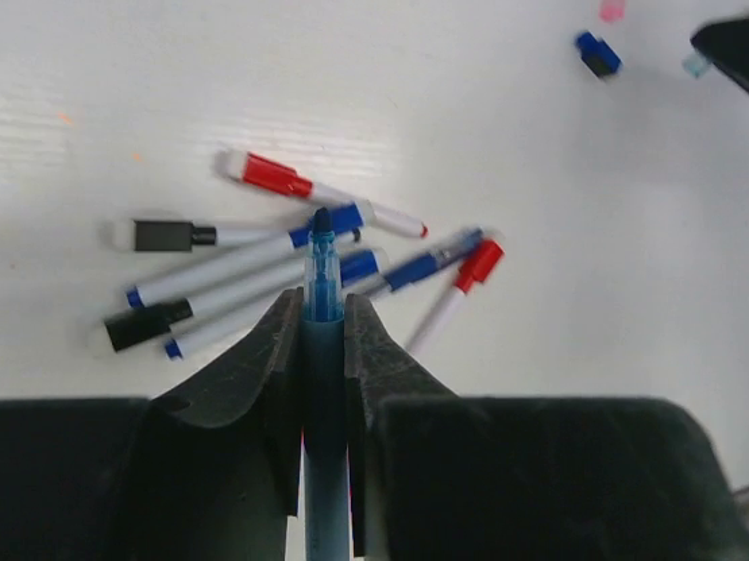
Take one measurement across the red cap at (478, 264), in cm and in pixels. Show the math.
Physical span ≈ 3.2 cm
Edge pixels: (462, 289), (495, 242)
Apparent span = √((495 − 462)² + (289 − 242)²) = 57 px
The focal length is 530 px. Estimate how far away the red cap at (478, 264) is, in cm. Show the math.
Depth = focal length × physical span / apparent span = 530 × 3.2 / 57 = 29.8 cm
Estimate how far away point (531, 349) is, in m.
0.333
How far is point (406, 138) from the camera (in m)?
0.274
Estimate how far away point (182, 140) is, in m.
0.221
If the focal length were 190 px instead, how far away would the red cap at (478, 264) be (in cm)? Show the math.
Depth = focal length × physical span / apparent span = 190 × 3.2 / 57 = 10.7 cm
